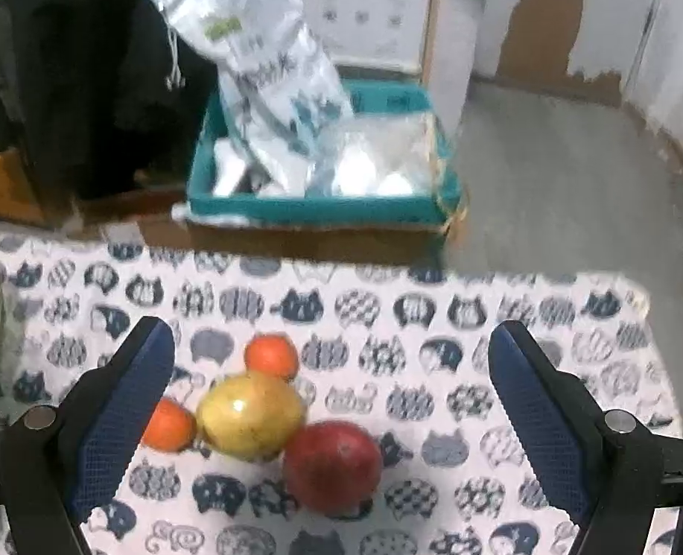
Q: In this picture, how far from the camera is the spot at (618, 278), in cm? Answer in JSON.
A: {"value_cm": 43.7}
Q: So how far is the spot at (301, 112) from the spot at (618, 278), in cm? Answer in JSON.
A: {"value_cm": 45.0}
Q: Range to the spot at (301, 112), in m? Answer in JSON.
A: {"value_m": 0.586}
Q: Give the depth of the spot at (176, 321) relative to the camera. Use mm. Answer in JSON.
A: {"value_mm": 406}
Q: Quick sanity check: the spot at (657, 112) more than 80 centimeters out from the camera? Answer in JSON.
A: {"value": true}
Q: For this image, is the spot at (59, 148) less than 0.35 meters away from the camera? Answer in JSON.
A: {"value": false}
